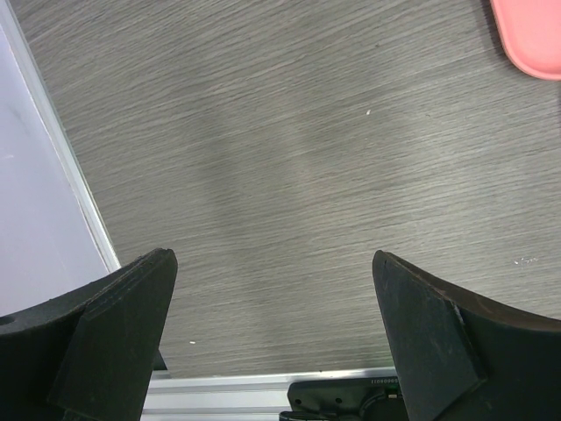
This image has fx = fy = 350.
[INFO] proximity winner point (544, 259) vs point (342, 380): Point (544, 259)
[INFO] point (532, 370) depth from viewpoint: 57 mm
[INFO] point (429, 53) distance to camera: 224 mm
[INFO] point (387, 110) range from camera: 241 mm
